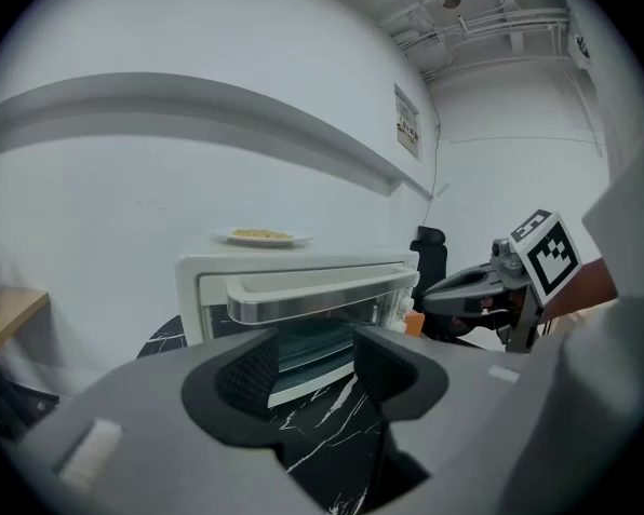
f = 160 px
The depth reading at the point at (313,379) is 23.7 cm.
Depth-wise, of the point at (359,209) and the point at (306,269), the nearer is the point at (306,269).
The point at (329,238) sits 88.8 cm from the camera.
